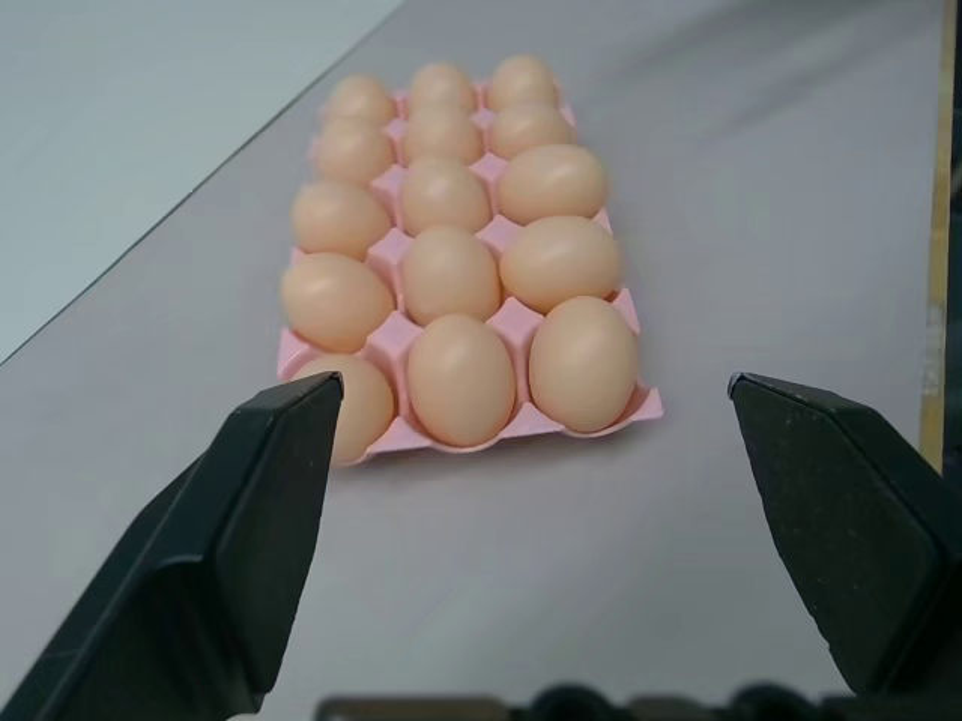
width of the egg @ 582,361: 3.8 cm
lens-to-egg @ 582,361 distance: 19.9 cm
